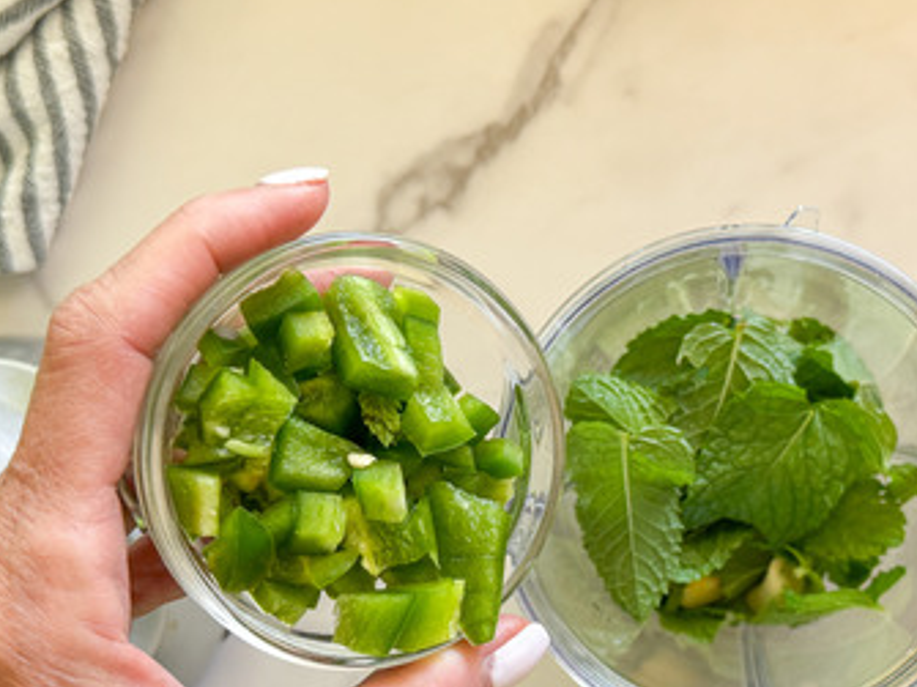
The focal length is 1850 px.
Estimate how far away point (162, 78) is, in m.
0.43
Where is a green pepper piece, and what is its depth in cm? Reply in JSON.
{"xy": [368, 340], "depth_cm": 30.8}
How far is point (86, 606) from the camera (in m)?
0.31
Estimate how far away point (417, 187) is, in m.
0.43
